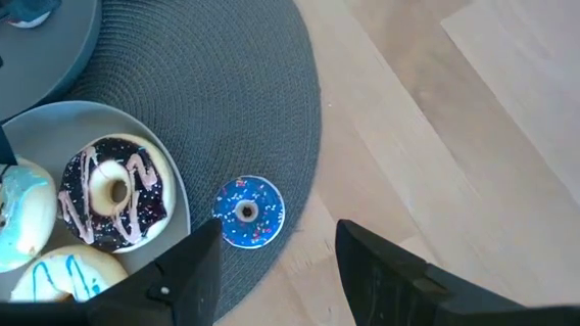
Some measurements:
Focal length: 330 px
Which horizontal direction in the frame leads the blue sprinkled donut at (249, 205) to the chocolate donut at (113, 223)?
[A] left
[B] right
A

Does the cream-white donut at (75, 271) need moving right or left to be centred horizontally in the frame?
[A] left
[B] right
B

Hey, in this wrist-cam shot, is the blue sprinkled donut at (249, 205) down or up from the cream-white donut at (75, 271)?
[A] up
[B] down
A

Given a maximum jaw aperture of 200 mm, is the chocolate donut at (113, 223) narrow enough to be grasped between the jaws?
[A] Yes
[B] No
A

